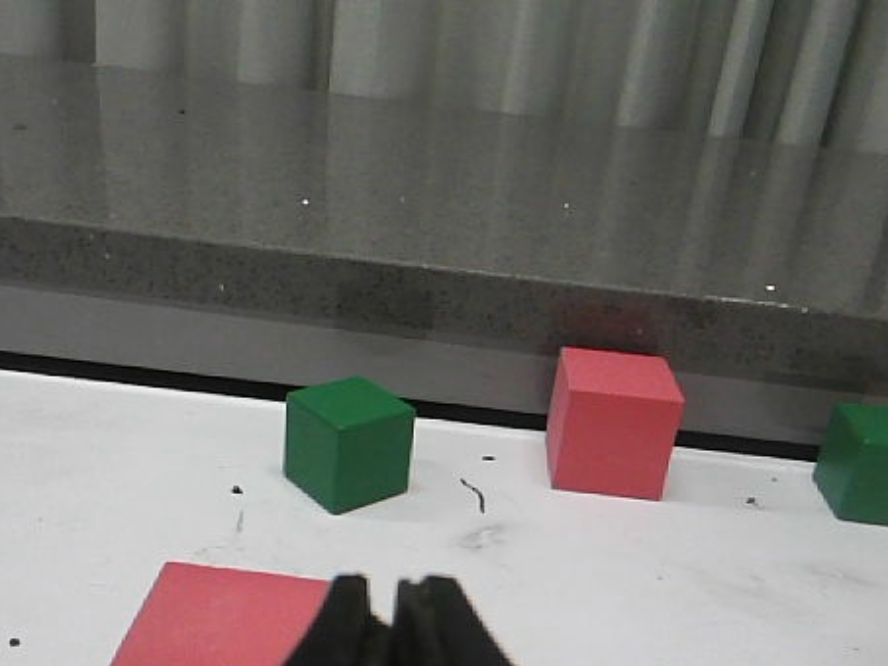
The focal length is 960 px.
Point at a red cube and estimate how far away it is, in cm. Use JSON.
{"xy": [614, 416], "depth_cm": 49.6}
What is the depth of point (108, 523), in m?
0.451
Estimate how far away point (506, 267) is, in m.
0.554
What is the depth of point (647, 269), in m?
0.577
